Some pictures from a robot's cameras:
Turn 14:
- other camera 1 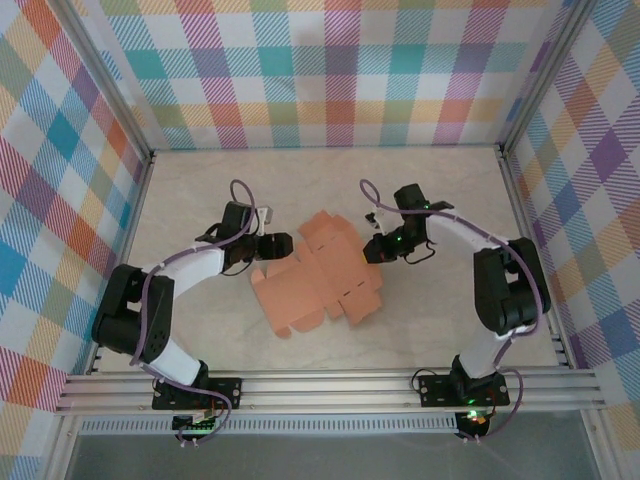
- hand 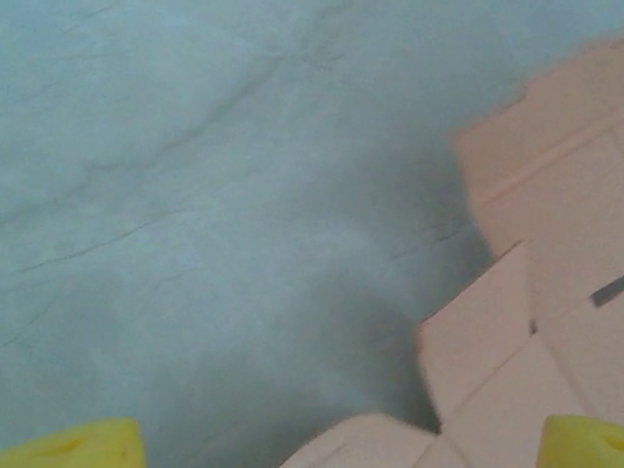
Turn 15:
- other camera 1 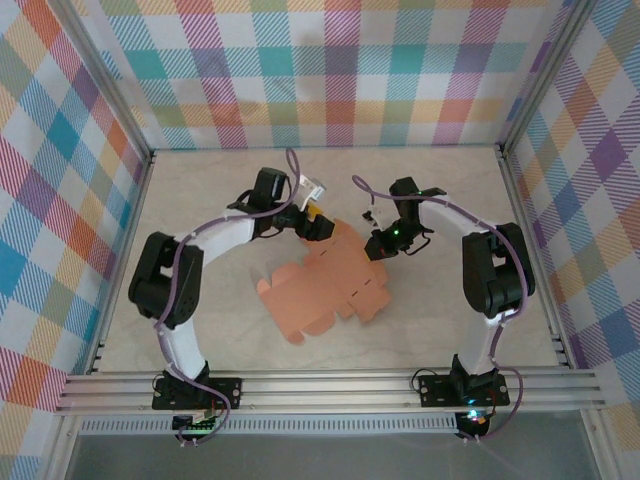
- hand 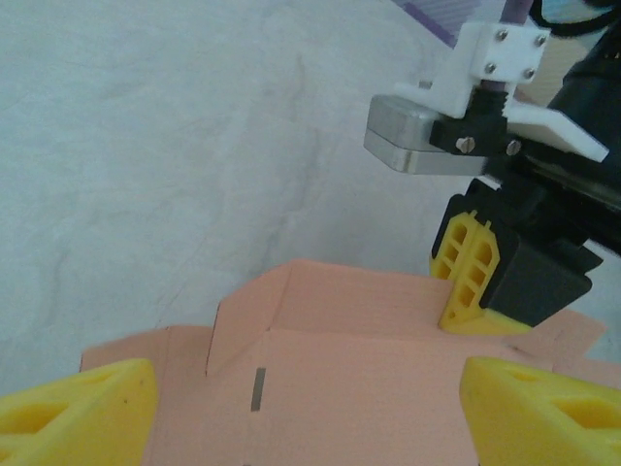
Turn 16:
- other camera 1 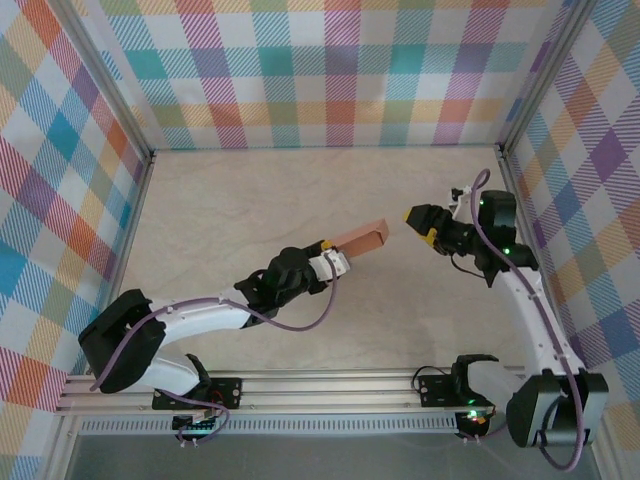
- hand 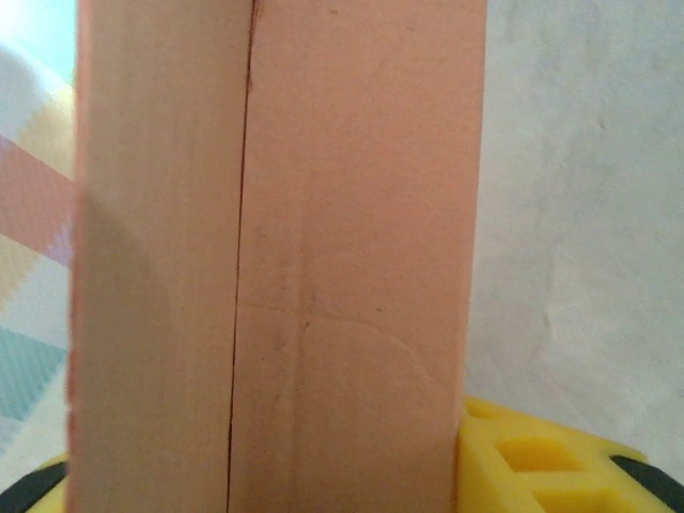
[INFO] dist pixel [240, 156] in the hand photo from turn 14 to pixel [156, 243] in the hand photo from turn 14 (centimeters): 3.3
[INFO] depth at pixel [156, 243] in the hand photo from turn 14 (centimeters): 14.6
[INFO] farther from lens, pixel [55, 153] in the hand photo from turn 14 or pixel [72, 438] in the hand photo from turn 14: pixel [55, 153] in the hand photo from turn 14
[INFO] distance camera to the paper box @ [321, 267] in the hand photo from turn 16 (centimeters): 7.0
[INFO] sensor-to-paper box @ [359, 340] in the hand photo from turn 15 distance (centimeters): 19.4
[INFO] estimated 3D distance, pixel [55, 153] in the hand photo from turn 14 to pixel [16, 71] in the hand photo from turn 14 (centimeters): 2.2
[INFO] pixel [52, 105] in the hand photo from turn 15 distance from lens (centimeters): 24.4
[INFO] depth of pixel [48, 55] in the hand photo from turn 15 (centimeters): 26.1
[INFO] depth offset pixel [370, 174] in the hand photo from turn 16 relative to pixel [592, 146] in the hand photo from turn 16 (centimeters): -18.6
